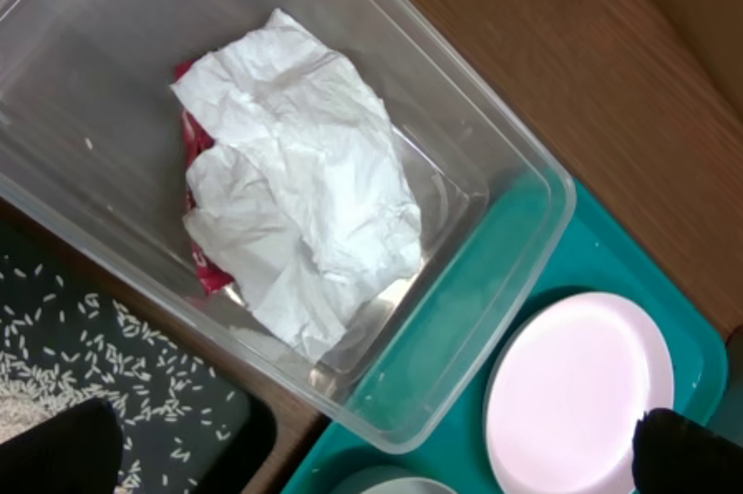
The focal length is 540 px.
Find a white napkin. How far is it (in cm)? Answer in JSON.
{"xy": [302, 221], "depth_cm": 30.4}
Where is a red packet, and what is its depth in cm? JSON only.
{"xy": [214, 279], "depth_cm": 29.6}
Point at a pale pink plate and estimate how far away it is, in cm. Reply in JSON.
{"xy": [582, 375], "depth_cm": 44.5}
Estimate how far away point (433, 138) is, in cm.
38.0
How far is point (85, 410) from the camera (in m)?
0.087
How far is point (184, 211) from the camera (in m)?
0.329
